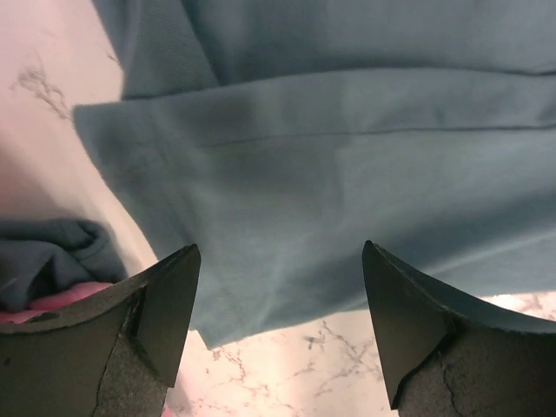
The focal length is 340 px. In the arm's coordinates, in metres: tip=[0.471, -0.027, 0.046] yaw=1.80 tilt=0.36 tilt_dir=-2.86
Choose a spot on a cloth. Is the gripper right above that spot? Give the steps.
Cloth: at (281, 134)
Where the gripper would land: (280, 216)
Error right in the image ~ 0.000 m
Error up in the image ~ 0.045 m
Image right, in the arm's axes = (cos(yaw), sin(yaw)) = (cos(1.80), sin(1.80)) = (-0.227, 0.974)
Image up, in the arm's axes = (-sin(yaw), cos(yaw)) = (-0.974, -0.227)
Move = error right * image right + error up * image up = 0.000 * (-0.227, 0.974) + 0.045 * (-0.974, -0.227) = (-0.044, -0.010) m
Target = tip + move = (0.471, -0.027) + (-0.044, -0.010) = (0.427, -0.037) m
Distance to move = sqrt((-0.044)**2 + (-0.010)**2) = 0.045 m
Lined up (within 0.02 m)? 0.045 >= 0.02, so no
